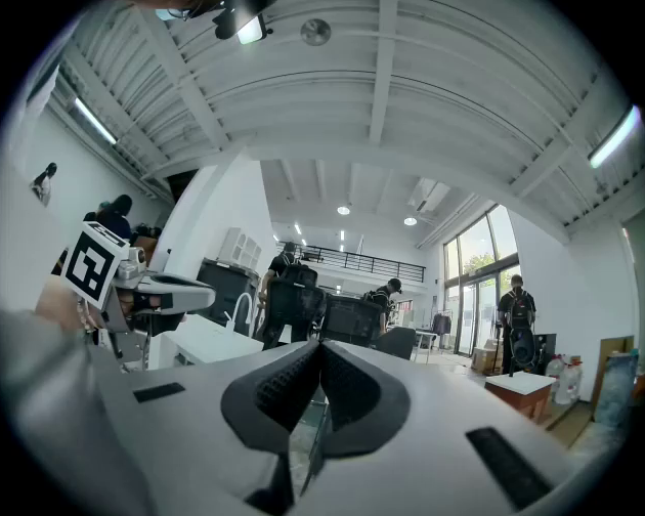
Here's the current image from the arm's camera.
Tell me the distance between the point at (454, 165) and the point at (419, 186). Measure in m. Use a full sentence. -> The straight-line distance between the point at (454, 165) and the point at (419, 186) is 4.04m.
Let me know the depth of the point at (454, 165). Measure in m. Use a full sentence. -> The range from the camera to the point at (454, 165) is 1.17m.
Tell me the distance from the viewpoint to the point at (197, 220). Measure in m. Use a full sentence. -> From the lens, the point at (197, 220) is about 1.16m away.
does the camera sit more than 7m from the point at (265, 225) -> No
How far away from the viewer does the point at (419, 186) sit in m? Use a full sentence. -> Measured from the camera, the point at (419, 186) is 4.44m away.
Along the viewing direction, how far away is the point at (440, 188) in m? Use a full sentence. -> The range from the camera to the point at (440, 188) is 4.15m.
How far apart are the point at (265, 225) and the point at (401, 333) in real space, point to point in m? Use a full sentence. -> The Euclidean distance from the point at (265, 225) to the point at (401, 333) measures 3.84m.
